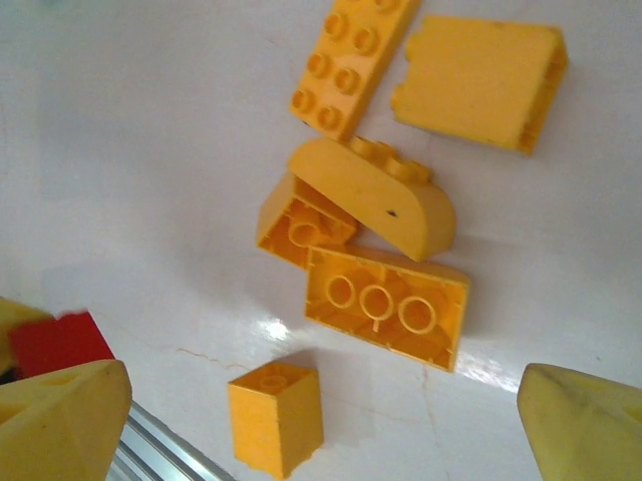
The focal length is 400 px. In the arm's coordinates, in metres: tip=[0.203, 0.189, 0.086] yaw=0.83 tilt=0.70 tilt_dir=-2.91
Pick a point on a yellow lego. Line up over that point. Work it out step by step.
Yellow lego: at (483, 82)
Spot straight below the gripper: (413, 323)
Offset right in the picture: about 0.023 m
Offset up in the picture: about 0.076 m
Picture right, in the arm's axes = (cos(yaw), sin(yaw)) = (cos(0.83), sin(0.83)) = (0.675, 0.738)
Picture up, in the arm's axes = (-sin(yaw), cos(yaw)) = (-0.738, 0.675)
Move = offset right * picture right + offset up * picture up = 0.023 * (0.675, 0.738) + 0.076 * (-0.738, 0.675) = (-0.041, 0.068) m
New position = tip + move = (0.203, 0.189) + (-0.041, 0.068) = (0.162, 0.257) m
Distance to move = sqrt((-0.041)^2 + 0.068^2) = 0.079 m
Lined up to begin with (within 0.02 m)? 0.079 >= 0.02, so no
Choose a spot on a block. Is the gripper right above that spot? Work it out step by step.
Block: at (275, 400)
Spot straight below the gripper: (413, 323)
Offset right in the picture: about -0.059 m
Offset up in the picture: about -0.043 m
Picture right, in the arm's axes = (cos(yaw), sin(yaw)) = (cos(0.83), sin(0.83)) = (0.675, 0.738)
Picture up, in the arm's axes = (-sin(yaw), cos(yaw)) = (-0.738, 0.675)
Move = offset right * picture right + offset up * picture up = -0.059 * (0.675, 0.738) + (-0.043) * (-0.738, 0.675) = (-0.008, -0.073) m
New position = tip + move = (0.203, 0.189) + (-0.008, -0.073) = (0.195, 0.116) m
Distance to move = sqrt((-0.008)^2 + (-0.073)^2) = 0.073 m
Lined up (within 0.02 m)? 0.073 >= 0.02, so no
